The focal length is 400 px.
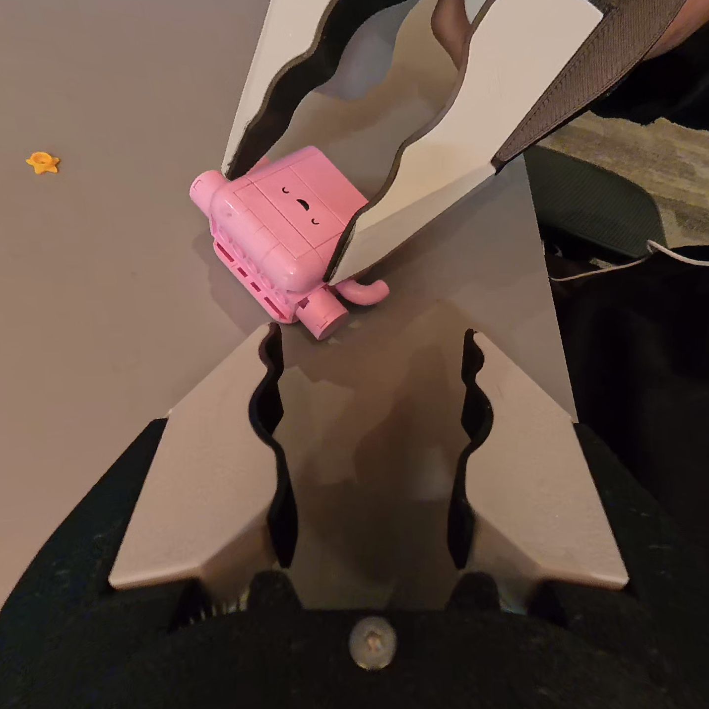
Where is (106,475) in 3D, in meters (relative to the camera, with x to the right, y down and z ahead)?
(-0.048, 0.024, 0.081)

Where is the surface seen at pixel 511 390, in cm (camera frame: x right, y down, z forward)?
(4.0, 0.9, 9.9)

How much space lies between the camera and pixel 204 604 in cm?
6.2

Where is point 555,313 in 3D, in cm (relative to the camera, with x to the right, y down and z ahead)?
(12.1, -2.4, 23.3)

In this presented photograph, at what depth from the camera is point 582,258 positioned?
0.363m

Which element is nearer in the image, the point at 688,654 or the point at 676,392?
the point at 688,654

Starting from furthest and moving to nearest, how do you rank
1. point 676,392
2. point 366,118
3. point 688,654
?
point 366,118, point 676,392, point 688,654

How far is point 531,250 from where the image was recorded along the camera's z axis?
0.224 m

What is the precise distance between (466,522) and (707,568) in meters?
0.142

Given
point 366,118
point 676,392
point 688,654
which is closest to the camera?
point 688,654

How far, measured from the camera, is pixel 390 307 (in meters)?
0.186

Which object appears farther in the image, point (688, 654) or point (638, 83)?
point (638, 83)

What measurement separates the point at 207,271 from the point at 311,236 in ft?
0.173

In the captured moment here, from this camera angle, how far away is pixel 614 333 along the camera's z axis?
0.207m

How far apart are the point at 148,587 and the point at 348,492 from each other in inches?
3.73

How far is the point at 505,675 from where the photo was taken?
0.045 meters

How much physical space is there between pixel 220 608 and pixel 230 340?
110 mm

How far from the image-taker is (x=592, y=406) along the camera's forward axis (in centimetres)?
19.3

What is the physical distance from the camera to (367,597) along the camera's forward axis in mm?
137

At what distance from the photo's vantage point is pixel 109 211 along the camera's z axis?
0.168m

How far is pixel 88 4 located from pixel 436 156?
203mm
